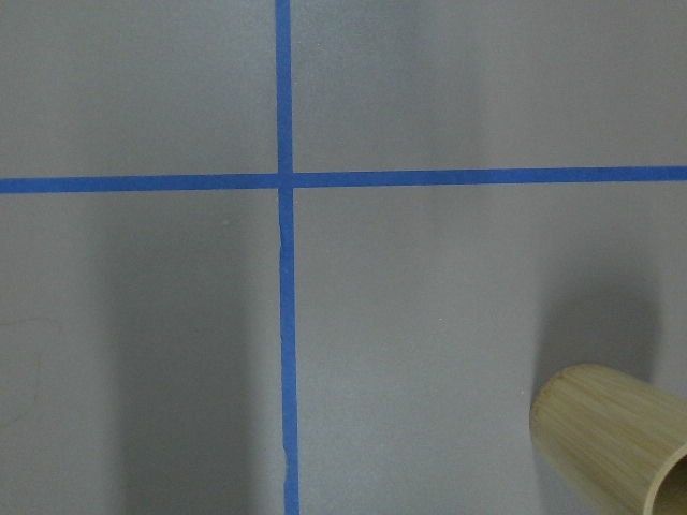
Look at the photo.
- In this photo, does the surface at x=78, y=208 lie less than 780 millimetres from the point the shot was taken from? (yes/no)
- Yes.
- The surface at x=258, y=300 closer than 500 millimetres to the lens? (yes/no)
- Yes.
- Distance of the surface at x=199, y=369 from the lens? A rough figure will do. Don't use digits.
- Three hundred thirty-five millimetres.
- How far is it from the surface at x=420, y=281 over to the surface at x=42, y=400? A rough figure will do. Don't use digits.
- Two hundred sixty-seven millimetres.
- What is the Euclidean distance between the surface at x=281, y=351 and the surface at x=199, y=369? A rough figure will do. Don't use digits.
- Fifty-seven millimetres.
